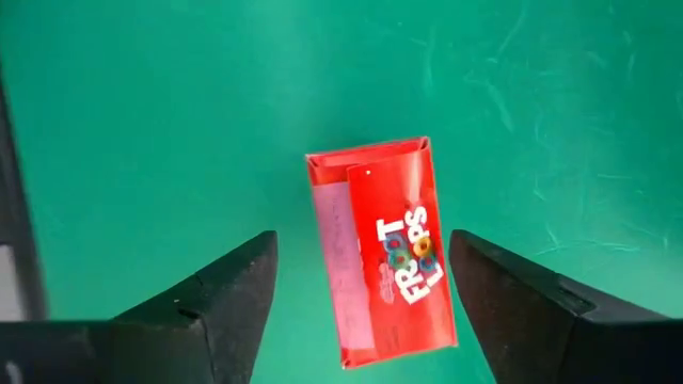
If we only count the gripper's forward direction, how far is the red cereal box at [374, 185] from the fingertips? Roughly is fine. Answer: 0.01 meters
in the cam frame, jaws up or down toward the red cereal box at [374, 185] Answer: up
